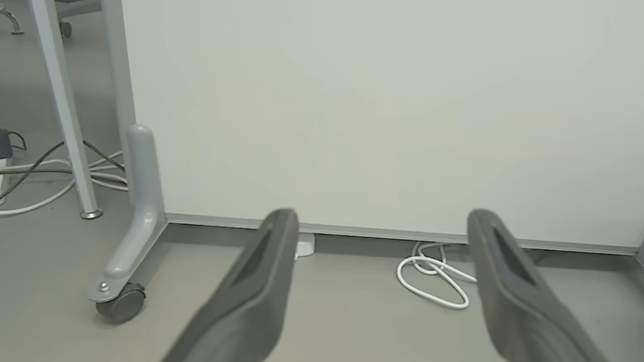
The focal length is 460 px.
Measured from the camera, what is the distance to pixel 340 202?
31.45 inches

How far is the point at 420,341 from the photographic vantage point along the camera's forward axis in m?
0.690

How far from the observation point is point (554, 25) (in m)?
0.618

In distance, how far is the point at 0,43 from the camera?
1983 mm

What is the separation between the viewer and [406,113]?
708mm

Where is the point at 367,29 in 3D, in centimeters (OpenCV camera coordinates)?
(6.6, -21.9, 65.2)

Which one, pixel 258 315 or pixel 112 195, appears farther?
pixel 112 195

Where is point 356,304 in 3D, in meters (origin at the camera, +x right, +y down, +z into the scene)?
(0.059, 0.209, 0.757)

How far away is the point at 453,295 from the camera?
77.9 centimetres

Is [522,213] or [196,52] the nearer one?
[196,52]

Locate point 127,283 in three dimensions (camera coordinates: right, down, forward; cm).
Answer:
(-28.6, 15.4, 71.8)

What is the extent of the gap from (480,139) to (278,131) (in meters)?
0.330

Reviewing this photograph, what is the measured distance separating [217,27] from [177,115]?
0.157 meters

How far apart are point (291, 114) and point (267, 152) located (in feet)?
0.262

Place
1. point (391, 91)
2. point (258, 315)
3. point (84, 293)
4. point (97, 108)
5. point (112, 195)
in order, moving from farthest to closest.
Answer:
point (97, 108)
point (112, 195)
point (84, 293)
point (391, 91)
point (258, 315)

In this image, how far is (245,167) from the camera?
2.564 ft

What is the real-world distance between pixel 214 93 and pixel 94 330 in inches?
15.37

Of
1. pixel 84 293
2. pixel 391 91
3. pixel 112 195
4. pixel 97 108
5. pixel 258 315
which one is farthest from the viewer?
pixel 97 108

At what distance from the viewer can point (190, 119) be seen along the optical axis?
748mm

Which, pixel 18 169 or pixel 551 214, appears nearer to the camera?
pixel 551 214

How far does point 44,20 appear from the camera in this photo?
807mm

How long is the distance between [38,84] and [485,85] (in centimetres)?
151.2

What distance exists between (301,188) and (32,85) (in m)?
1.239
